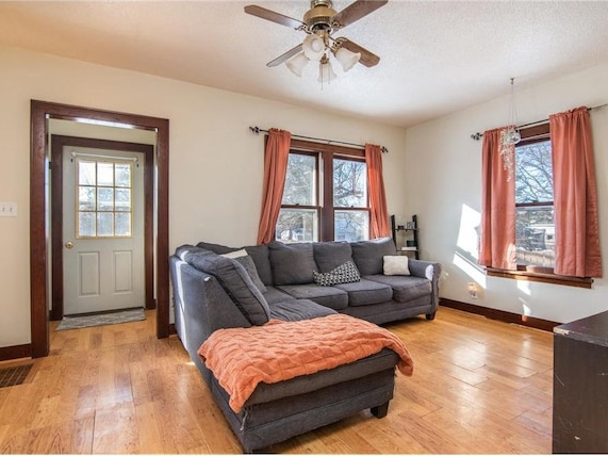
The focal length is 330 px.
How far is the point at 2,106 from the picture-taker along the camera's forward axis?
2623mm

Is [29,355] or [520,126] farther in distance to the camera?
[520,126]

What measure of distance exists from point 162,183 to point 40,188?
954mm

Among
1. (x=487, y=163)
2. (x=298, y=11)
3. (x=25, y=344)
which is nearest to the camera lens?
(x=298, y=11)

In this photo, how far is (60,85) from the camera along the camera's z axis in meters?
2.82

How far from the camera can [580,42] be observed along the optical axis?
266 cm

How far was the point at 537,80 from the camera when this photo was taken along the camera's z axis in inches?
134

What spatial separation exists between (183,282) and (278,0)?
2039 mm

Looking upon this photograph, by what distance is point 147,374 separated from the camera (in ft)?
7.93

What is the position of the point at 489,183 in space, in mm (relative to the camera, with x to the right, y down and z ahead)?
(2188, -523, 3885)

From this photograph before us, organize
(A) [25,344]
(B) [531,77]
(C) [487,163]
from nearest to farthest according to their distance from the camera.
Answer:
1. (A) [25,344]
2. (B) [531,77]
3. (C) [487,163]

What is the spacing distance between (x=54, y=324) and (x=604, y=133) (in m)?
5.94

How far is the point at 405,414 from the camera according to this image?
192 centimetres

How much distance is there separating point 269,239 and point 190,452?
241 cm

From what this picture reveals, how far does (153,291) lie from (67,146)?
206 cm

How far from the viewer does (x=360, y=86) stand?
346 centimetres

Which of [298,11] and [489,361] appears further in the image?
[489,361]

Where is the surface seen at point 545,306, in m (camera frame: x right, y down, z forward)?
(2.55, 0.82, 3.47)

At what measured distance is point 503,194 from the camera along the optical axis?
3.75 metres

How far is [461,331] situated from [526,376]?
3.35 ft

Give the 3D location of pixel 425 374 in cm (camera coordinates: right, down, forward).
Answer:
(90, 109, 244)

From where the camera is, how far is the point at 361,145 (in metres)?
4.60

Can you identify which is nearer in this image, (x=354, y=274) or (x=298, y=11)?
(x=298, y=11)
